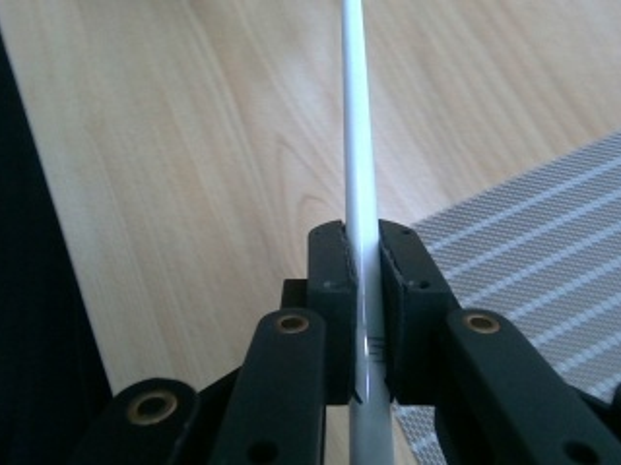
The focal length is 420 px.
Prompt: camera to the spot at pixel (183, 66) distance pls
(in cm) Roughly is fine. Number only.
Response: 20

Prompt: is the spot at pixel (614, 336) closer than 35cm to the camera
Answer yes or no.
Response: Yes

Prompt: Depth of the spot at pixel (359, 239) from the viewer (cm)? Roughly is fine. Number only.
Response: 10

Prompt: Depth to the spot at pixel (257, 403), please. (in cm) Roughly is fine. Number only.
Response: 5

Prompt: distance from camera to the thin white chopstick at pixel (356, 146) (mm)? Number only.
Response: 128

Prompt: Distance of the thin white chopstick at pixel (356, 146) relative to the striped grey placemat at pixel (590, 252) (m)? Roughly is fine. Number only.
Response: 0.12

